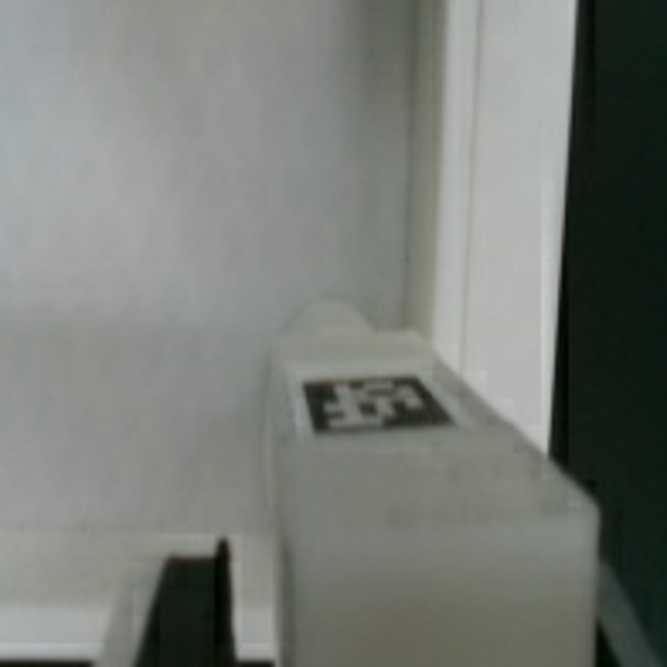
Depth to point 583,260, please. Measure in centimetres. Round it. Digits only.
15

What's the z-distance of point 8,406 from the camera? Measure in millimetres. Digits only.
132

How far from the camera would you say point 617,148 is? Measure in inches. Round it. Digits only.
6

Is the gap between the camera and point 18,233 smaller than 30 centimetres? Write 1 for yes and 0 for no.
1

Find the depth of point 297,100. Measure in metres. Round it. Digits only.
0.13

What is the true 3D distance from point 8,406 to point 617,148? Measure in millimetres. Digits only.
161

